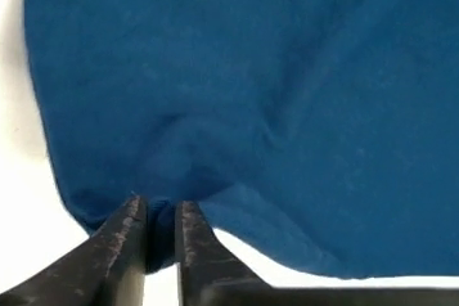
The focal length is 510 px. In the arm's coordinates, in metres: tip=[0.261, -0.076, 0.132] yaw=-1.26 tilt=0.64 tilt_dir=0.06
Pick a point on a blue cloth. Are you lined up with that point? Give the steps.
Blue cloth: at (268, 21)
Where the gripper would land if it went straight down: (130, 129)
Error right in the picture ≈ 0.069 m
Error up in the picture ≈ 0.052 m
Picture right, in the arm's axes = (cos(yaw), sin(yaw)) = (cos(-1.26), sin(-1.26)) = (0.306, -0.952)
Picture up, in the arm's axes = (-sin(yaw), cos(yaw)) = (0.952, 0.306)
Move = error right × picture right + error up × picture up = 0.069 × (0.306, -0.952) + 0.052 × (0.952, 0.306) = (0.071, -0.050) m
Goal = tip + move = (0.261, -0.076) + (0.071, -0.050) = (0.332, -0.126) m
Distance to move = √(0.071² + (-0.050)²) = 0.087 m
Lined up (within 0.02 m)? 0.087 ≥ 0.02, so no
